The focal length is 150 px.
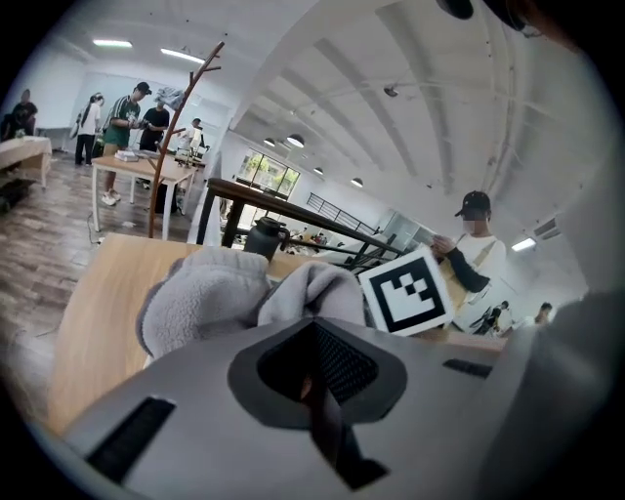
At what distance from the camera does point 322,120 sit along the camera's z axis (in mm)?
3648

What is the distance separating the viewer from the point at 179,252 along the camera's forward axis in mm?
441

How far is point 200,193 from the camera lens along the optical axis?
2.727m

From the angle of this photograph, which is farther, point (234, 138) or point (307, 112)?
point (234, 138)

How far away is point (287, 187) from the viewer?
6806 mm

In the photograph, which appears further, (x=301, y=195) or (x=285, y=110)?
(x=301, y=195)

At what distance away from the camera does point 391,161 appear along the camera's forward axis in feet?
14.356

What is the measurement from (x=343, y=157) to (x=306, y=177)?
226.7cm

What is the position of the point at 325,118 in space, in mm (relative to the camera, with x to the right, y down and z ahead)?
(410, -3762, 3510)

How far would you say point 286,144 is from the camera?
532.3 cm

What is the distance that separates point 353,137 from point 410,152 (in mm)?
1821

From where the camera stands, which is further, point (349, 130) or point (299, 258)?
point (349, 130)

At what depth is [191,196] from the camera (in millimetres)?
2393

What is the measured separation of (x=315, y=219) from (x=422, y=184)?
5940 millimetres

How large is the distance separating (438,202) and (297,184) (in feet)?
21.151

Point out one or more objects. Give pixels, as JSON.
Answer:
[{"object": "fleece", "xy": [211, 299]}]

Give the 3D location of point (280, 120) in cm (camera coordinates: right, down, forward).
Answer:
(-107.9, -441.2, 416.5)

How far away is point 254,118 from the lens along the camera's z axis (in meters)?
4.072
